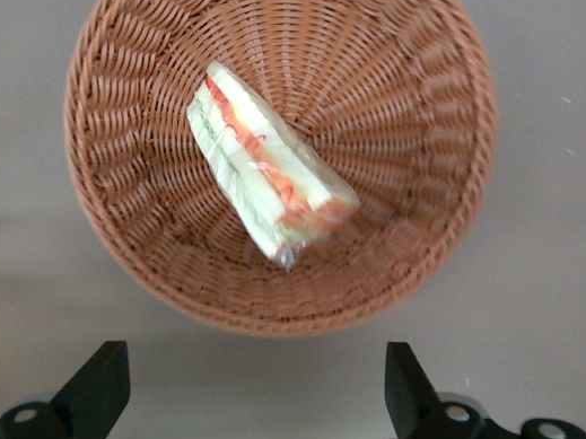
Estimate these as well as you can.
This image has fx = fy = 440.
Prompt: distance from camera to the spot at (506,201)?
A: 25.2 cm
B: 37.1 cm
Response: B

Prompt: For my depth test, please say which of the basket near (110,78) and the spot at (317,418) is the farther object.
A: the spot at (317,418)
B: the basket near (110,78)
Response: A

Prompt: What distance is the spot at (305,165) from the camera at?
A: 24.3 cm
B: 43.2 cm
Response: A

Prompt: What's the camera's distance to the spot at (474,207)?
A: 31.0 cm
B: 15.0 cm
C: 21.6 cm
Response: A

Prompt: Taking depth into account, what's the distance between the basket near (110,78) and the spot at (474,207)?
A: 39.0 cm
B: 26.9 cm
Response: B

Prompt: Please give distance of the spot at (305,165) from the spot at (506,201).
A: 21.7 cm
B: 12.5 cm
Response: A

